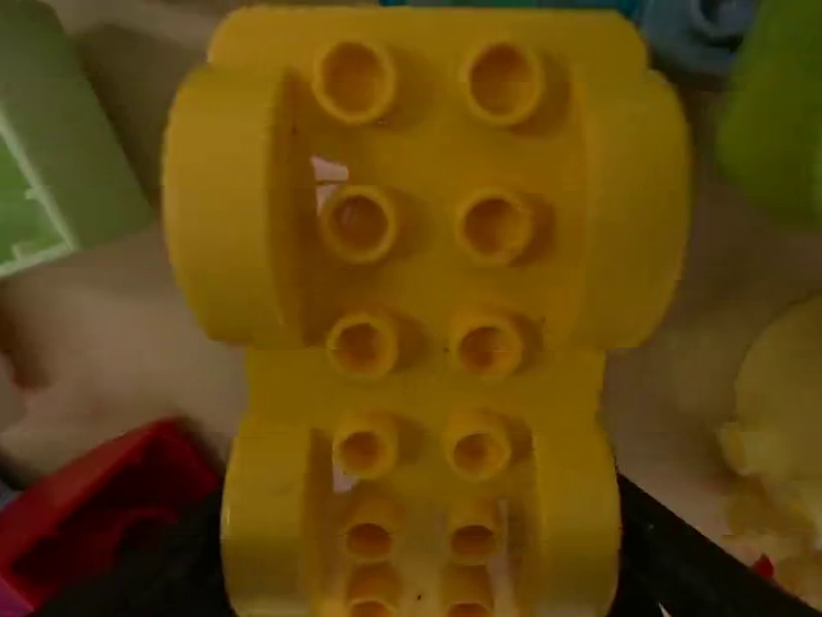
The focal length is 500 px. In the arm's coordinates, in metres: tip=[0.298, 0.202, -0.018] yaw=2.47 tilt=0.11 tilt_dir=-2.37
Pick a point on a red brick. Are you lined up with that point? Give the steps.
Red brick: at (109, 507)
Spot straight below the gripper: (424, 495)
Error right in the picture ≈ -0.056 m
Error up in the picture ≈ 0.001 m
Picture right, in the arm's axes = (cos(yaw), sin(yaw)) = (cos(2.47), sin(2.47)) = (-0.783, 0.622)
Picture up, in the arm's axes = (-sin(yaw), cos(yaw)) = (-0.622, -0.783)
Move = error right × picture right + error up × picture up = -0.056 × (-0.783, 0.622) + 0.001 × (-0.622, -0.783) = (0.043, -0.036) m
Goal = tip + move = (0.298, 0.202) + (0.043, -0.036) = (0.341, 0.166) m
Distance to move = √(0.043² + (-0.036)²) = 0.056 m
Lined up (within 0.02 m)? 0.056 ≥ 0.02, so no
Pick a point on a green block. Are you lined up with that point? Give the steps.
Green block: at (66, 143)
Spot straight below the gripper: (424, 495)
Error right in the picture ≈ -0.047 m
Error up in the picture ≈ 0.064 m
Picture right, in the arm's axes = (cos(yaw), sin(yaw)) = (cos(2.47), sin(2.47)) = (-0.783, 0.622)
Picture up, in the arm's axes = (-sin(yaw), cos(yaw)) = (-0.622, -0.783)
Move = error right × picture right + error up × picture up = -0.047 × (-0.783, 0.622) + 0.064 × (-0.622, -0.783) = (-0.003, -0.079) m
Goal = tip + move = (0.298, 0.202) + (-0.003, -0.079) = (0.295, 0.123) m
Distance to move = √((-0.003)² + (-0.079)²) = 0.079 m
Lined up (within 0.02 m)? 0.079 ≥ 0.02, so no
